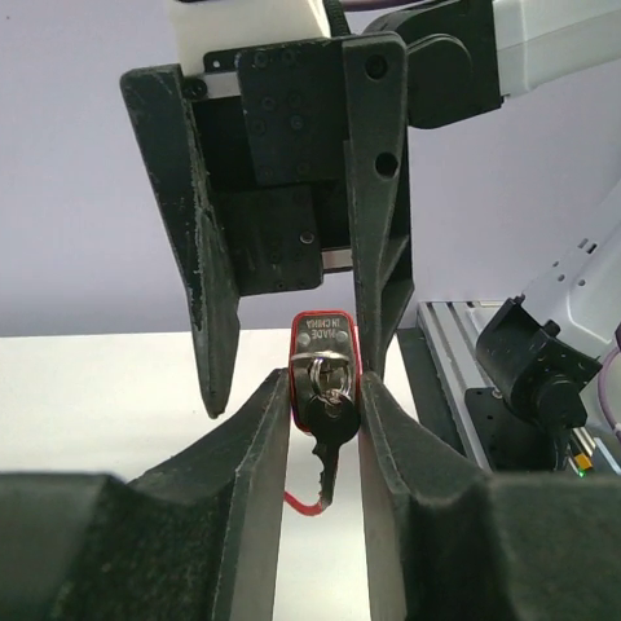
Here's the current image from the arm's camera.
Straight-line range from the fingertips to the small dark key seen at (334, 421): 27 mm.
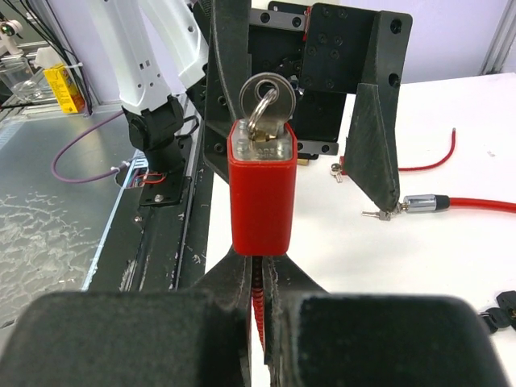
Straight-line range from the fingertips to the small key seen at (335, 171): 423 mm.
